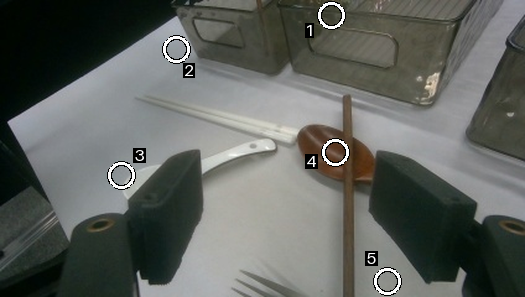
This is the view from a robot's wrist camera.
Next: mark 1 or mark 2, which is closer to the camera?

mark 1

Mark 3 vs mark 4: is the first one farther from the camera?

yes

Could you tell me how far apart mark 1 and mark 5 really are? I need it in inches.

7.8 inches

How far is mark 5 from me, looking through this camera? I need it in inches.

6.1 inches

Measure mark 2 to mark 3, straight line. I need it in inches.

9.3 inches

